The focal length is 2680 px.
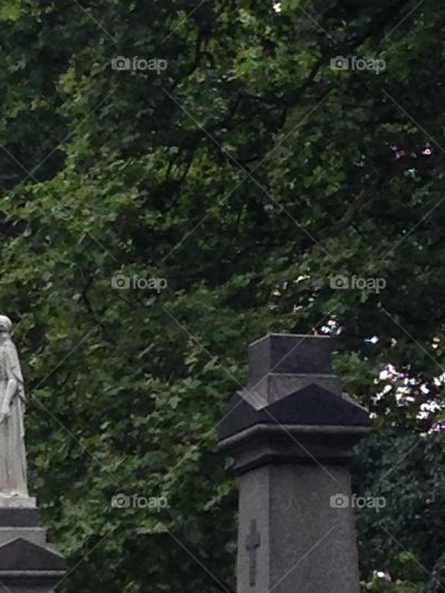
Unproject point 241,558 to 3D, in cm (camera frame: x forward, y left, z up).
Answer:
(1821, -12, -178)

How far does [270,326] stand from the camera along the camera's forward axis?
24.3m

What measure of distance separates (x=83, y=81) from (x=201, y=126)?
1.54 meters

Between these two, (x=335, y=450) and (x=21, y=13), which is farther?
(x=21, y=13)

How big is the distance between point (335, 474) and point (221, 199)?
847 centimetres

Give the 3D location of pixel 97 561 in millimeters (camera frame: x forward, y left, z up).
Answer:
(26288, 1226, -2604)

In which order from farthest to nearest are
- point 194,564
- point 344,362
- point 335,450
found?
1. point 194,564
2. point 344,362
3. point 335,450

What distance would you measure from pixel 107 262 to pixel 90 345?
0.93 m

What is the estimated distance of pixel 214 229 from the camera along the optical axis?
26160 millimetres

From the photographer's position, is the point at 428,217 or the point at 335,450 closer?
the point at 335,450

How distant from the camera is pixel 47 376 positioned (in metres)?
27.1

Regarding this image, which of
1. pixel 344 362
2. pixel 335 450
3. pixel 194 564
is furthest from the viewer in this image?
pixel 194 564

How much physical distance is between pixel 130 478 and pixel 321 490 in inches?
299

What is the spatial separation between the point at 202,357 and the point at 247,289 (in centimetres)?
105

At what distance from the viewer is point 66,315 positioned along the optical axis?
26.6 metres

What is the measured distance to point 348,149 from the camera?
24.9 m

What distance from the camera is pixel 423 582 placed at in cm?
3356

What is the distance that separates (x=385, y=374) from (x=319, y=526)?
298 inches

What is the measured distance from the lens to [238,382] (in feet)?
80.4

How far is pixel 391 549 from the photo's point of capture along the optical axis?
34377 millimetres

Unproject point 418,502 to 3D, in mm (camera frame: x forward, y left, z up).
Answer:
(34115, -2501, -2633)

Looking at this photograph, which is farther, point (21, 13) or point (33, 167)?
point (33, 167)

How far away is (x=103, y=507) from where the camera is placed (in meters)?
25.4
